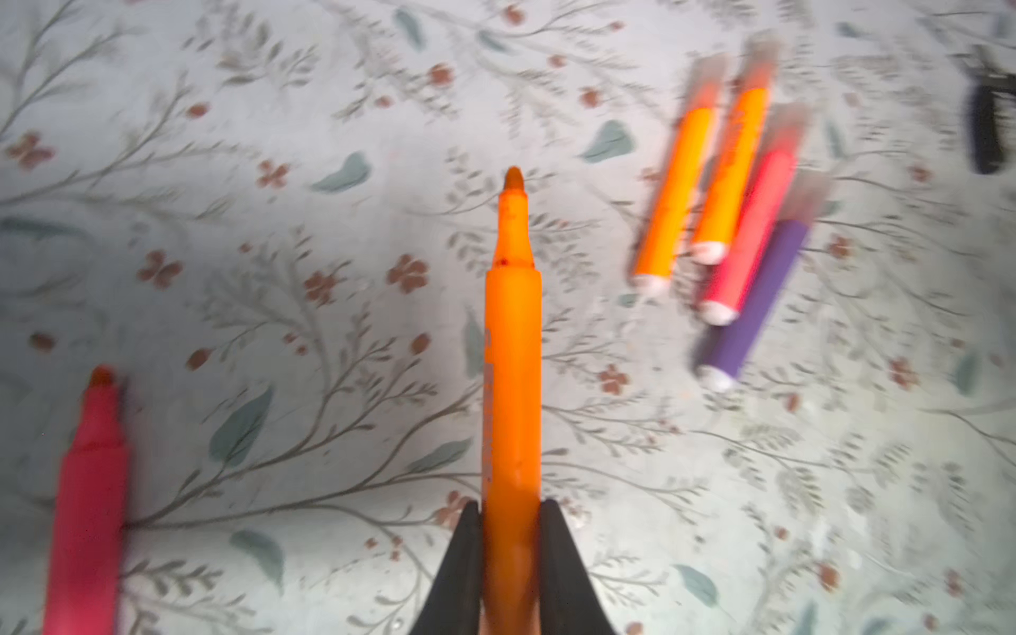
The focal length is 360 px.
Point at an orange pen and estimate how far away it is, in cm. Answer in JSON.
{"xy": [509, 572], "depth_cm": 7.2}
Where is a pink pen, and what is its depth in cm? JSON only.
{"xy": [721, 302], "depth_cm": 17.0}
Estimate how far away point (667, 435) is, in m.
0.170
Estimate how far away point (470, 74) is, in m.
0.175
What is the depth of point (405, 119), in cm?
16.6
